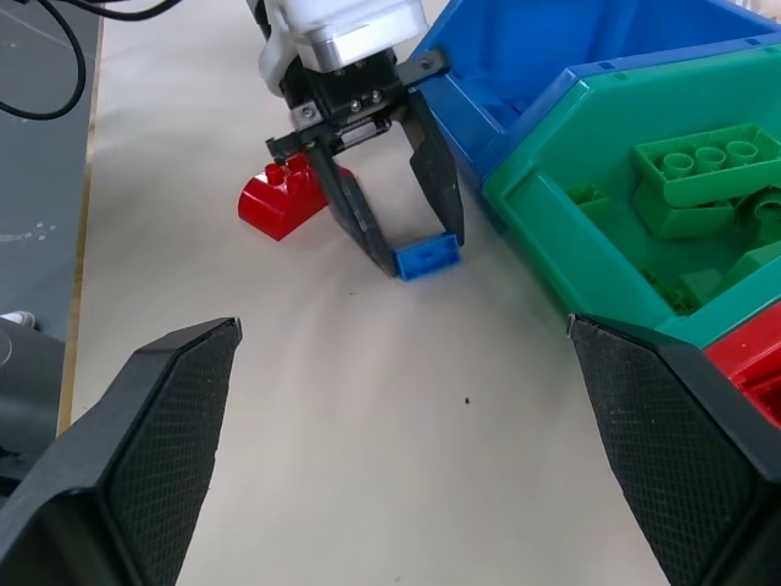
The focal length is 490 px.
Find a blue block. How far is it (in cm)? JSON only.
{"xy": [421, 259], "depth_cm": 22.8}
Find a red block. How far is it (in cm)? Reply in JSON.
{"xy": [281, 198], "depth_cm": 24.5}
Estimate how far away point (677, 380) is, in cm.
6.9
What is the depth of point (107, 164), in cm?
28.5
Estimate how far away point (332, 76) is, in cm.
19.8
